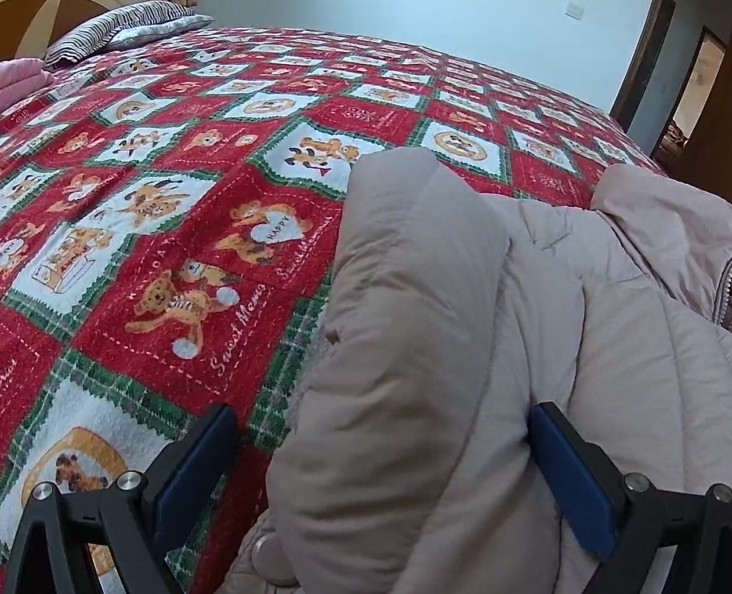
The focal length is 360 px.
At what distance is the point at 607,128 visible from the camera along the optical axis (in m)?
0.60

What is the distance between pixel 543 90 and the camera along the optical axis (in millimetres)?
760

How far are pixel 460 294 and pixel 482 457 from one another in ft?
0.15

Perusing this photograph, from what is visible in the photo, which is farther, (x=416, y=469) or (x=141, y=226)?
(x=141, y=226)

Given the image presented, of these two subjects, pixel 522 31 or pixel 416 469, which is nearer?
pixel 416 469

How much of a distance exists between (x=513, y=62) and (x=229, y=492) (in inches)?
81.84

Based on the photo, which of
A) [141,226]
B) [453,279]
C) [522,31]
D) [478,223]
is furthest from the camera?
[522,31]

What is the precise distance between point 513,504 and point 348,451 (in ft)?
0.15

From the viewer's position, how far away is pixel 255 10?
1471 mm

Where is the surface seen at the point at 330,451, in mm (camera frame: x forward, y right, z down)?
(74, -8, 34)

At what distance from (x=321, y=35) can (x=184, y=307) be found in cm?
101.9

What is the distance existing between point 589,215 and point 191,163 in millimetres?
275

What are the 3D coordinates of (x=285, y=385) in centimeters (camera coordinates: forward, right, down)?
(12.0, -2.8, 3.1)

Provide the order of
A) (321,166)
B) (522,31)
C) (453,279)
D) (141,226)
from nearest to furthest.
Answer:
(453,279) < (141,226) < (321,166) < (522,31)

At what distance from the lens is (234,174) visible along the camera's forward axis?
0.20 metres

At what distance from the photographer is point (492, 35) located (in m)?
1.41

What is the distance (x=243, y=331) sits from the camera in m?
0.13

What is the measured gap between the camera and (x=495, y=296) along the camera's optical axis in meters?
0.11

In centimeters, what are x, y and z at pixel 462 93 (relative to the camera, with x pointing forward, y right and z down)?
(47.3, 14.5, -31.4)

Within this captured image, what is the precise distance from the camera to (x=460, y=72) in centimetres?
67.9

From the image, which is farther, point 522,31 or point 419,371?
point 522,31

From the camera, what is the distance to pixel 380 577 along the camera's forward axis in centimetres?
6.1
